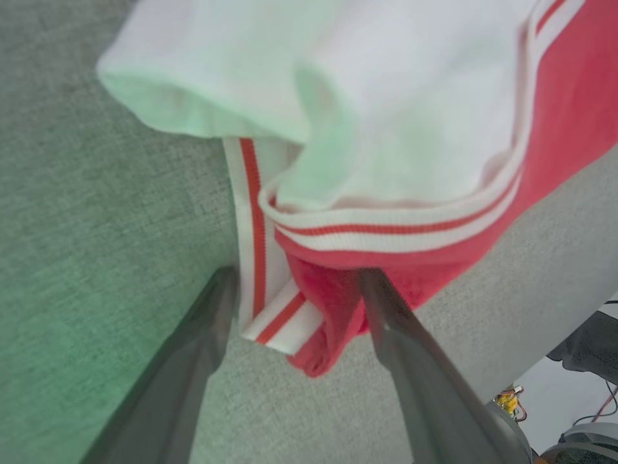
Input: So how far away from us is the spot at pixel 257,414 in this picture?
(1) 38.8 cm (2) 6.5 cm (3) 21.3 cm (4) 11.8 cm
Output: (4) 11.8 cm
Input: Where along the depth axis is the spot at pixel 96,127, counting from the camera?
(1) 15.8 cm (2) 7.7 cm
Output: (2) 7.7 cm
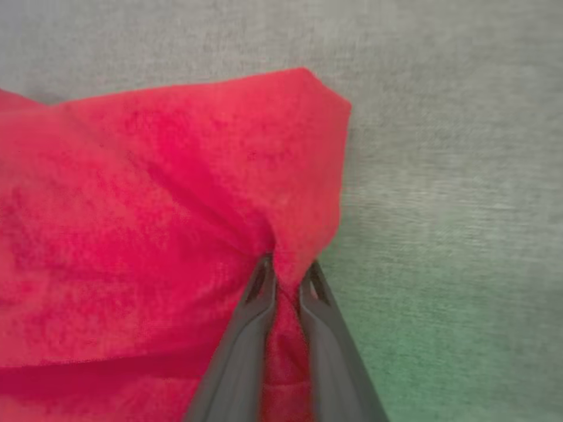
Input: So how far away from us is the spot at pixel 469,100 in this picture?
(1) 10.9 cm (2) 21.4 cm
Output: (1) 10.9 cm
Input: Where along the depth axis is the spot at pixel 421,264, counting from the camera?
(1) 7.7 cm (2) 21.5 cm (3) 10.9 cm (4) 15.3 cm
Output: (3) 10.9 cm
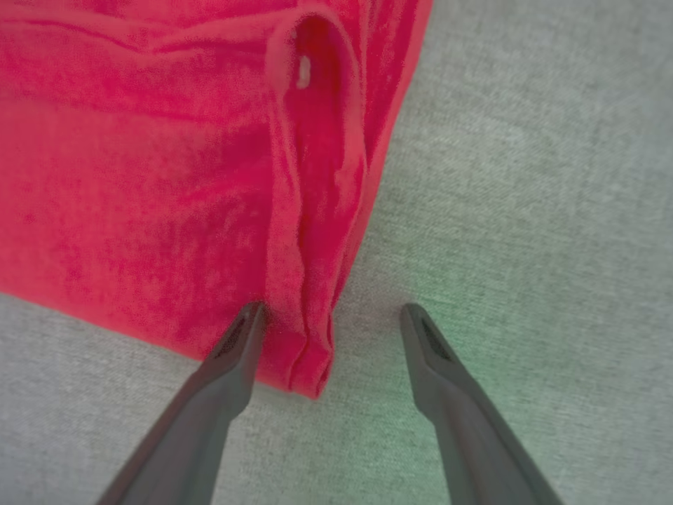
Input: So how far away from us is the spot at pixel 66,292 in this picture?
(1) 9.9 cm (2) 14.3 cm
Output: (1) 9.9 cm
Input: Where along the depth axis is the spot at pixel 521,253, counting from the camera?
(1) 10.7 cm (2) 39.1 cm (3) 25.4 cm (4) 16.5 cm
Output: (1) 10.7 cm
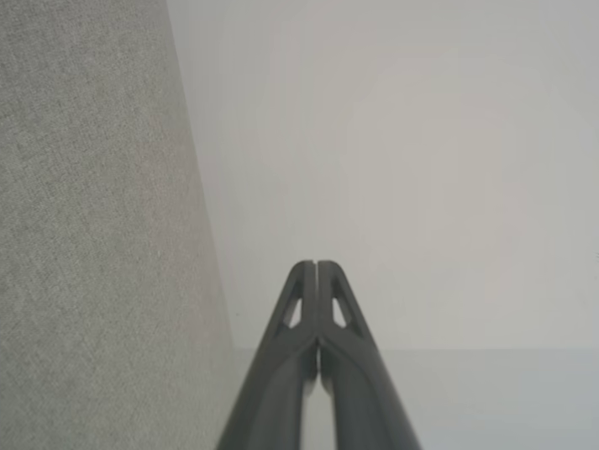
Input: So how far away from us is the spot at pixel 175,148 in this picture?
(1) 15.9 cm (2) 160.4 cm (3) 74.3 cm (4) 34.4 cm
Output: (4) 34.4 cm
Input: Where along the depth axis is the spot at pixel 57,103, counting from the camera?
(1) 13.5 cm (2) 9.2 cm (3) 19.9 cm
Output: (3) 19.9 cm
